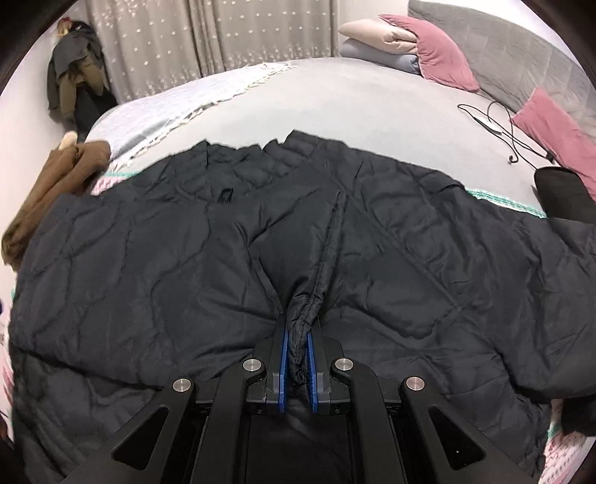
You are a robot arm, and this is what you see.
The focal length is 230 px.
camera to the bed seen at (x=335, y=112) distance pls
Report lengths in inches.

It's roughly 13.4 in from the lens.

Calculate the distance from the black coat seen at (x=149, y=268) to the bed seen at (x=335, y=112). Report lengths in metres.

I get 0.371 m.

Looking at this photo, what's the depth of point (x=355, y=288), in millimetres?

It's roughly 148 mm from the lens.

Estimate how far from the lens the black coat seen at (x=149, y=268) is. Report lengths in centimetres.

Roughly 17.0 cm from the viewpoint.

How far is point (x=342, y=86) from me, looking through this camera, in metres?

Estimated at 0.465 m.

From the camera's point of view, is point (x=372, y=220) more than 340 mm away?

no

